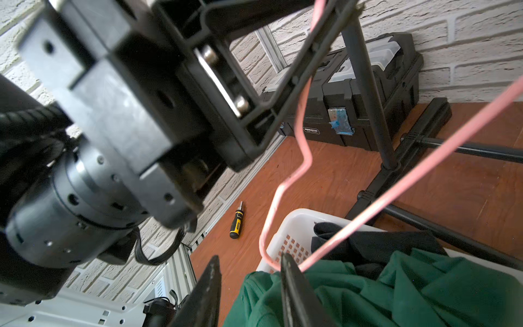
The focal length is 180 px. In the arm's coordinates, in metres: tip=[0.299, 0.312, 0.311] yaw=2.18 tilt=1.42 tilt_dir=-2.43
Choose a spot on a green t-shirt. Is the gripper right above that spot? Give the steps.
Green t-shirt: at (429, 288)
Spot straight below the gripper: (253, 265)
Gap right in the picture: about 0.081 m
Gap up in the picture: about 0.020 m (measured in the arm's xy plane; from this camera angle, the point appears below the landing spot)
Picture right, in the arm's axes = (cos(yaw), sin(yaw)) = (cos(2.18), sin(2.18)) = (-0.572, 0.820)
Picture up, in the arm's axes = (-sin(yaw), cos(yaw)) = (-0.820, -0.572)
Move = gap right * picture right + gap up * picture up = 0.081 * (-0.572, 0.820) + 0.020 * (-0.820, -0.572) = (-0.063, 0.055) m
Goal = tip + move = (0.299, 0.312) + (-0.063, 0.055) = (0.236, 0.367) m
Length of the move = sqrt((-0.063)^2 + 0.055^2) = 0.084 m
Lined up (within 0.02 m)? 0.084 >= 0.02, so no
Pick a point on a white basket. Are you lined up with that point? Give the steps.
White basket: at (291, 240)
Spot straight below the gripper: (253, 265)
Gap right in the picture: about -0.066 m (measured in the arm's xy plane; from this camera angle, the point appears right of the landing spot)
Gap up in the picture: about 0.147 m
Picture right, in the arm's axes = (cos(yaw), sin(yaw)) = (cos(2.18), sin(2.18)) = (-0.572, 0.820)
Picture up, in the arm's axes = (-sin(yaw), cos(yaw)) = (-0.820, -0.572)
Move = gap right * picture right + gap up * picture up = -0.066 * (-0.572, 0.820) + 0.147 * (-0.820, -0.572) = (-0.083, -0.138) m
Goal = tip + move = (0.299, 0.312) + (-0.083, -0.138) = (0.216, 0.174) m
Length of the move = sqrt((-0.083)^2 + (-0.138)^2) = 0.161 m
Lined up (within 0.02 m)? 0.161 >= 0.02, so no
